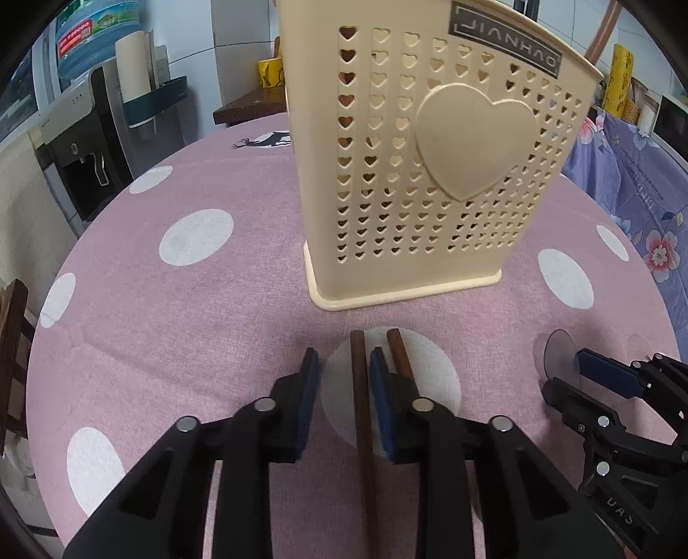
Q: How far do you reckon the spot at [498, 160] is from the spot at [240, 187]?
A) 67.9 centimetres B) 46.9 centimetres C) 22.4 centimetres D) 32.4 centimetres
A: C)
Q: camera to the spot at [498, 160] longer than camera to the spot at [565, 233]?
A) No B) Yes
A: A)
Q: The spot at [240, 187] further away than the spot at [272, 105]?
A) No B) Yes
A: A)
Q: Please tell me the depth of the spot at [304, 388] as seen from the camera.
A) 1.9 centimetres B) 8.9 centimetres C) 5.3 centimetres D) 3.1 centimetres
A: B)
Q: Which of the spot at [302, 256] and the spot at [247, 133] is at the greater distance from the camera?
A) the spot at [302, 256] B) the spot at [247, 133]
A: B)
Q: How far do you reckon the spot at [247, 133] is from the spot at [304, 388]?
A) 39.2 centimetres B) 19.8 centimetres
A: A)
